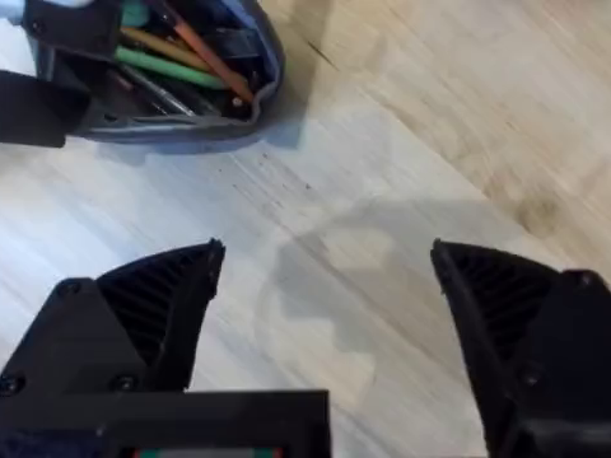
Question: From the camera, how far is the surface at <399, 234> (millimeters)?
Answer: Maybe 399 millimeters.

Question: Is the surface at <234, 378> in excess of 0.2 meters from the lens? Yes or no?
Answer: Yes

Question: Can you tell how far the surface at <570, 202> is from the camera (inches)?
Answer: Approximately 15.1 inches.

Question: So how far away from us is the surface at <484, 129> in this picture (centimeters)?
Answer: Depth: 38.7 centimeters.

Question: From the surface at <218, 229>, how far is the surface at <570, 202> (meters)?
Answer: Looks like 0.302 meters.

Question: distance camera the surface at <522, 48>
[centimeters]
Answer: That's 38.0 centimeters.

